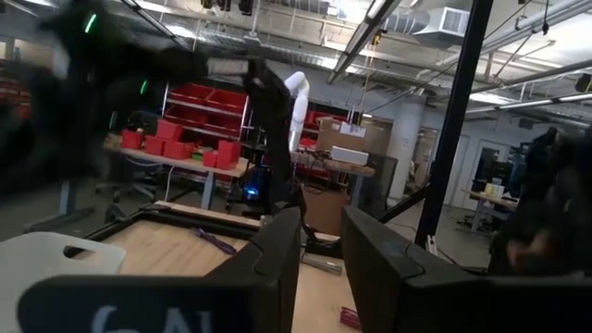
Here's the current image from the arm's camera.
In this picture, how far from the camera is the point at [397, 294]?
Estimated at 6.3 centimeters.

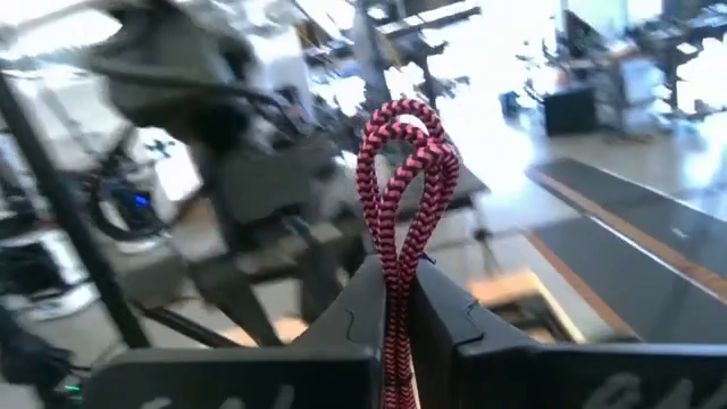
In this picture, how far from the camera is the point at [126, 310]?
Estimated at 64.5 centimeters.

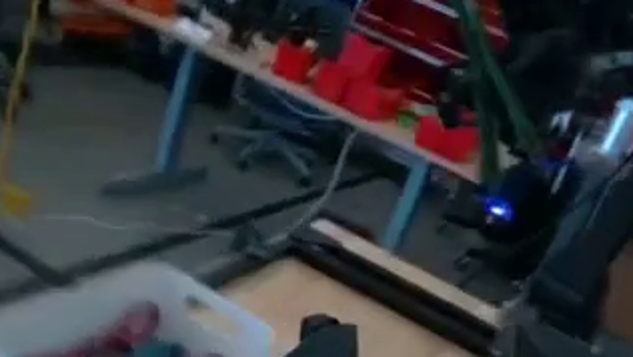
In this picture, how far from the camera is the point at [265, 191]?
Estimated at 361.6 centimeters.

